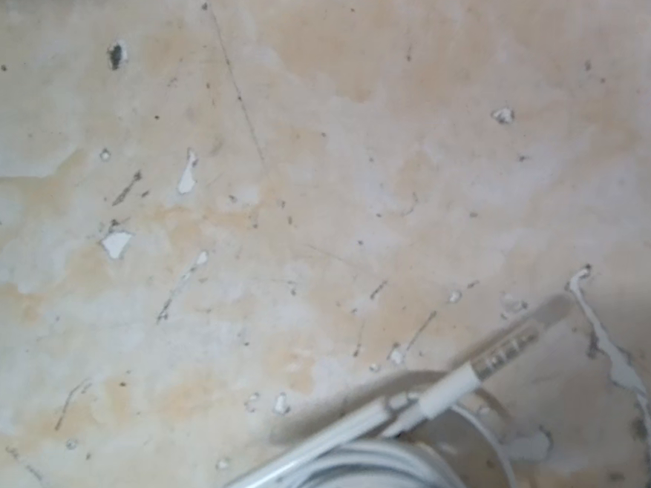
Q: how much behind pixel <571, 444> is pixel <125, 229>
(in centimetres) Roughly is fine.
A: Estimated 6 cm.
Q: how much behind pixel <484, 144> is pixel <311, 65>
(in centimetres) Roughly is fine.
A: Estimated 2 cm.
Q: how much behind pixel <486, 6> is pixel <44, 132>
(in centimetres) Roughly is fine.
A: Estimated 5 cm.
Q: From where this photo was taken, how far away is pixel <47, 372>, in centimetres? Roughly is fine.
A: About 15 cm.
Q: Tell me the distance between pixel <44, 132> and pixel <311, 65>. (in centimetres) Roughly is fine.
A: approx 8 cm
